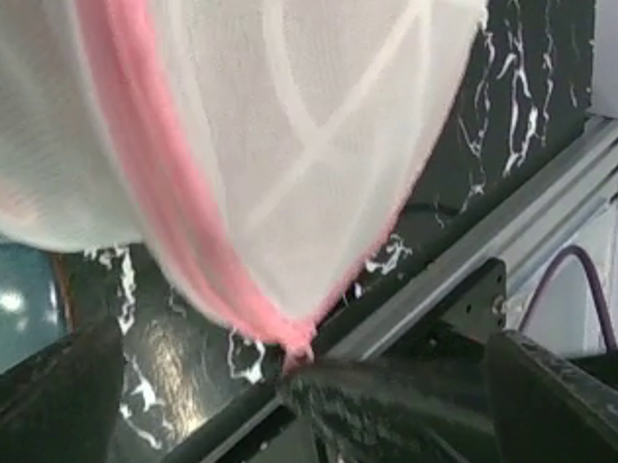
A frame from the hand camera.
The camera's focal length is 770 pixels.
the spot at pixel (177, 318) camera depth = 13.7 inches
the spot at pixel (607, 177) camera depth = 26.6 inches
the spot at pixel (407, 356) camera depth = 19.0 inches
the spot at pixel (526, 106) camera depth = 21.1 inches
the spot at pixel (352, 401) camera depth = 7.7 inches
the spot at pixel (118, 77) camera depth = 4.8 inches
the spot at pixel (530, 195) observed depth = 22.9 inches
